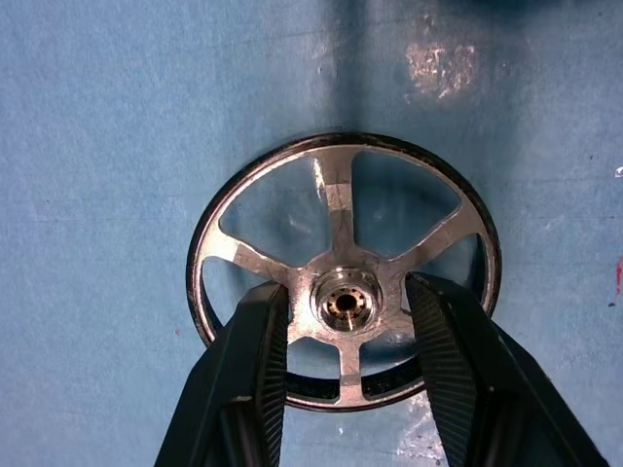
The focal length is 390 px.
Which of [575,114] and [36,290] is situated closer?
[575,114]

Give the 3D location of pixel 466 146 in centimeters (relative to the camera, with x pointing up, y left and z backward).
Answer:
(2.5, -4.2, -10.5)

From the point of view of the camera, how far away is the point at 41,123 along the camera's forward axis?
0.137 metres

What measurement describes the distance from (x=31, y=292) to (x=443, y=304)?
0.168 metres

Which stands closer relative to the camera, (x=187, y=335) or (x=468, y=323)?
(x=468, y=323)

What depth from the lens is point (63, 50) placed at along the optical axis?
4.97 inches

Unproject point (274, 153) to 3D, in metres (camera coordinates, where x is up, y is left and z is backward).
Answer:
(0.027, 0.012, -0.119)

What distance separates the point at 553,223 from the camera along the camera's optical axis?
0.106 metres

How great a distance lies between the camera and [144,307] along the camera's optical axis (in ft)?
0.493

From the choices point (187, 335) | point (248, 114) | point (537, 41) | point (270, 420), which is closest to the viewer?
point (270, 420)

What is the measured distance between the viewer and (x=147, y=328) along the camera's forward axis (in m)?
0.153

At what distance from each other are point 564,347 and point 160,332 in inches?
5.62

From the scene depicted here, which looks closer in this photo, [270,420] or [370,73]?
[270,420]

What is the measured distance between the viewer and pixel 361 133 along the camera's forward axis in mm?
108

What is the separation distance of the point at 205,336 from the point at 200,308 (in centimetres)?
1.1

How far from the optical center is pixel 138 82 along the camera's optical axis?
0.124 meters

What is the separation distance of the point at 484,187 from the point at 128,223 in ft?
0.398

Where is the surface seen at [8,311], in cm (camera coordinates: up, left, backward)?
(-3.3, 13.6, -16.7)

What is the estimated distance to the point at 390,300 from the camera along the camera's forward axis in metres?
0.109

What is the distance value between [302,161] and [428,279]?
0.052 metres

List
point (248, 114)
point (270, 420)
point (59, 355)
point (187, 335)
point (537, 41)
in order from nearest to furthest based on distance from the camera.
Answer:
point (270, 420)
point (537, 41)
point (248, 114)
point (187, 335)
point (59, 355)

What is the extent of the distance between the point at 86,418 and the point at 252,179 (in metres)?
0.149

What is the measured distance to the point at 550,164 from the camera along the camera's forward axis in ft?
0.334
